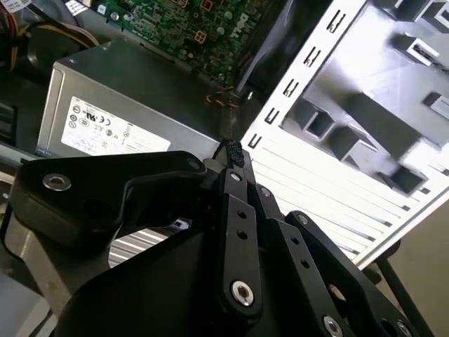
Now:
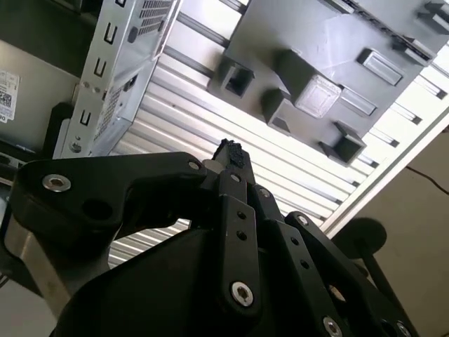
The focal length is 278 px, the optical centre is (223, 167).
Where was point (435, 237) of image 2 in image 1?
[448, 243]
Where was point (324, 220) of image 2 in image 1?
[373, 240]
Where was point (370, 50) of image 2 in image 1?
[439, 95]
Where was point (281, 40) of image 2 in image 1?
[355, 85]
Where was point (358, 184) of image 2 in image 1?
[409, 208]
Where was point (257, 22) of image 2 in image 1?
[335, 70]
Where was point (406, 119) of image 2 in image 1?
out of view
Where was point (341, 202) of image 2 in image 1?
[390, 224]
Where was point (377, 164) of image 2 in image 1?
[428, 191]
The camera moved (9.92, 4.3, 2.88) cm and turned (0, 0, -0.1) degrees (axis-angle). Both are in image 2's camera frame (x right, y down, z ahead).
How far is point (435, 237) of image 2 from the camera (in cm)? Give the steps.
In image 1: (448, 243)
Lens distortion: small
Without the rotation = (448, 243) rotated by (0, 0, 0.1) degrees = (448, 243)
Parallax in x = 448 − 435 = 13 px
Pixels from centre = 448 − 223 = 225 px
Depth = (focal length × move right − pixels from centre × move ahead) / parallax = (278 × 9.92 − 225 × 2.88) / 13 = (2757.76 − 648) / 13 = 2109.76 / 13 = 162.3 cm
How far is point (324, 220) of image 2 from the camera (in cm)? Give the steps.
In image 1: (373, 240)
Lens distortion: small
Without the rotation = (373, 240) rotated by (0, 0, 0.1) degrees = (373, 240)
Parallax in x = 373 − 324 = 49 px
Pixels from centre = 373 − 223 = 150 px
Depth = (focal length × move right − pixels from centre × move ahead) / parallax = (278 × 9.92 − 150 × 2.88) / 49 = (2757.76 − 432) / 49 = 2325.76 / 49 = 47.5 cm
